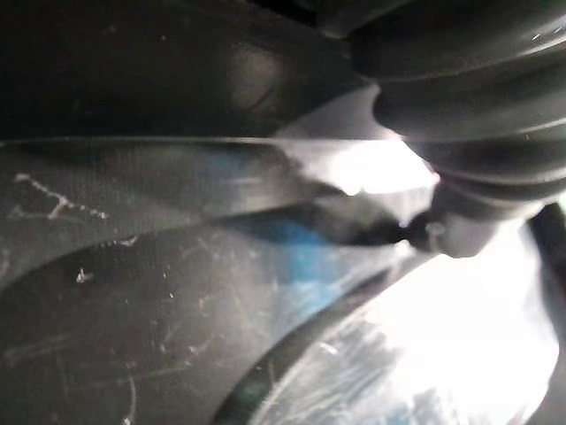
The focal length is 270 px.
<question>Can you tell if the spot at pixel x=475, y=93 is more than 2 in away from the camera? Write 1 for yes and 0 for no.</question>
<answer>1</answer>
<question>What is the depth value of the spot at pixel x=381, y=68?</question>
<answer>The camera is 68 mm from the spot at pixel x=381, y=68.</answer>
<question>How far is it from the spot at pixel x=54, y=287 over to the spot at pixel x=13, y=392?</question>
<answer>roughly 35 mm</answer>
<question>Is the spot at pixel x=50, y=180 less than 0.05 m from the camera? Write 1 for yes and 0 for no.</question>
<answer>0</answer>
